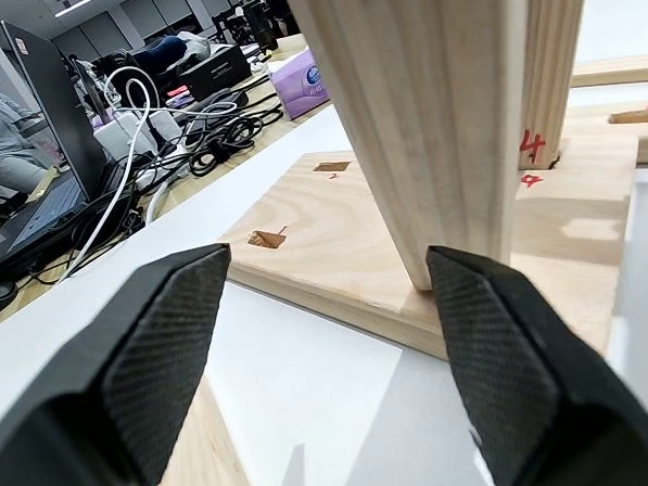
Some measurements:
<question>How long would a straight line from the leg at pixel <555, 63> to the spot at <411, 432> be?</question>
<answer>16.8 cm</answer>
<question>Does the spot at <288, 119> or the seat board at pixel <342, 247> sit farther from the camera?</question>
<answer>the spot at <288, 119></answer>
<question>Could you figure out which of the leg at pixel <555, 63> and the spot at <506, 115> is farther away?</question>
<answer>the leg at pixel <555, 63></answer>
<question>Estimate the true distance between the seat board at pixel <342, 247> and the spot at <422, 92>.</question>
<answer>11.1 cm</answer>
